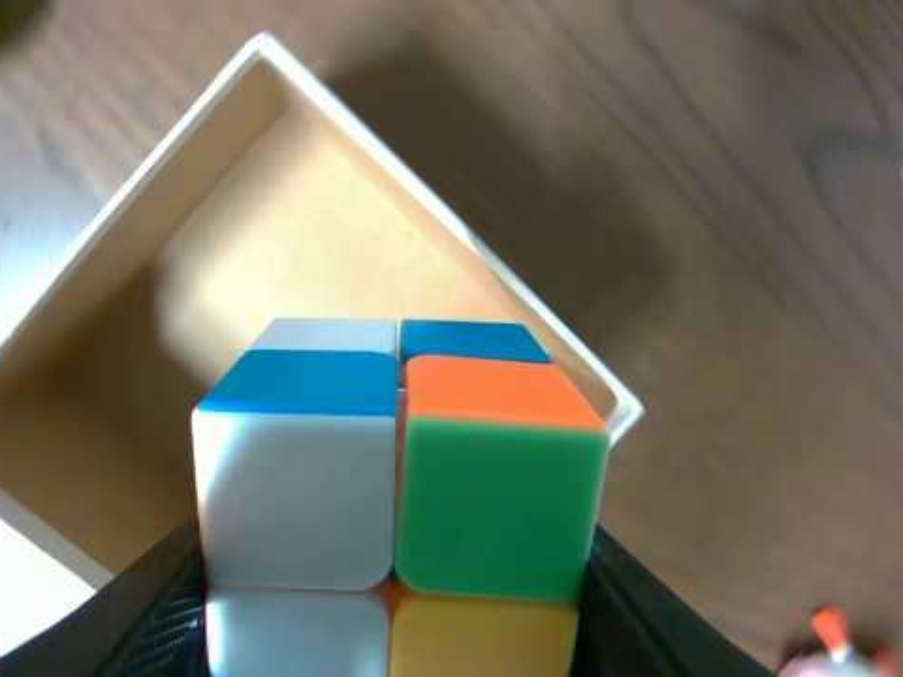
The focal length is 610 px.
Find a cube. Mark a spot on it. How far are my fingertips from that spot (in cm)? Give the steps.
Where the fingertips would meet: pixel (388, 560), depth ~ 9.5 cm
Cube: pixel (505, 440), depth ~ 7.4 cm
Forward = object depth - fingertip depth = 7.4 - 9.5 = -2.1 cm
Right of the fingertips ~ 1.4 cm
Down from the fingertips ~ -2.2 cm
Total distance = sqrt(forward**2 + right**2 + down**2) = sqrt((-2.1)**2 + 1.4**2 + (-2.2)**2) = 3.3 cm
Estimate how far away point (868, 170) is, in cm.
31.8
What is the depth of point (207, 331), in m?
0.308
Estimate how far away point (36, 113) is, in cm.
28.5
